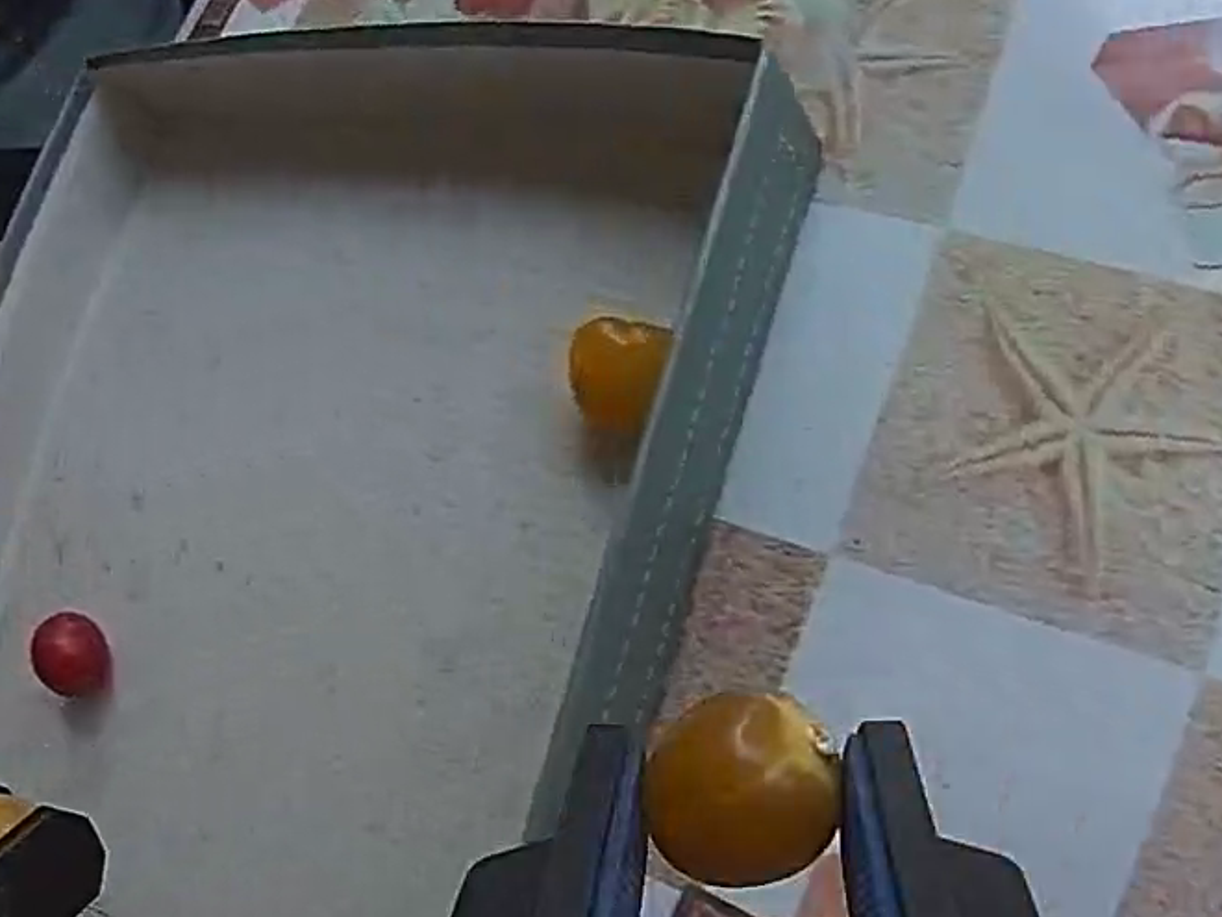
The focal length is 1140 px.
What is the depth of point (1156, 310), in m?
0.187
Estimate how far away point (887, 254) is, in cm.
20.7
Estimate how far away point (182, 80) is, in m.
0.263
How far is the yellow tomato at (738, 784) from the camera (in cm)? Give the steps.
Actual size ≈ 2.1 cm
Edge pixels: (726, 691), (752, 887)
Apparent size = √((752 − 726)² + (887 − 691)²) = 198 px
Depth = focal length × actual size / apparent size = 1140 × 2.1 / 198 = 12.1 cm
